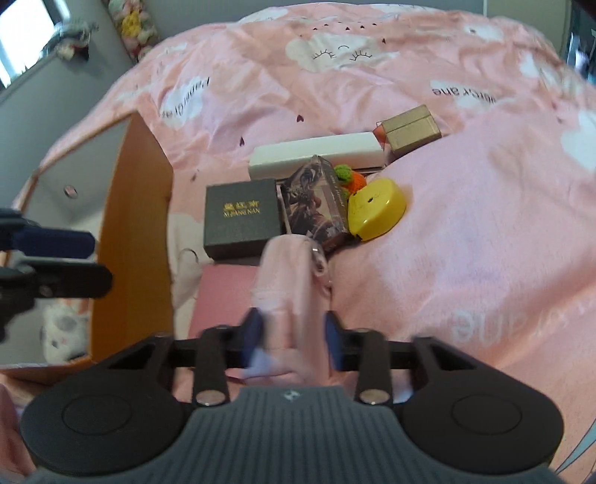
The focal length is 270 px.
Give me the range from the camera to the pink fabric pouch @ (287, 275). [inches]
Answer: 5.7
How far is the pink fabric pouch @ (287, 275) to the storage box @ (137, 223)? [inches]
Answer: 7.2
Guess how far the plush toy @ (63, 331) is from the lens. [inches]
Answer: 7.9
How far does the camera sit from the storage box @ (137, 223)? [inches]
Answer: 9.7
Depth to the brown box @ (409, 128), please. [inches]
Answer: 10.3
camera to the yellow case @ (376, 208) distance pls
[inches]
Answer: 8.2
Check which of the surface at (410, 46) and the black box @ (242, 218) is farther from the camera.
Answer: surface at (410, 46)
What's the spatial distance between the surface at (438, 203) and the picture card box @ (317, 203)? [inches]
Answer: 4.3
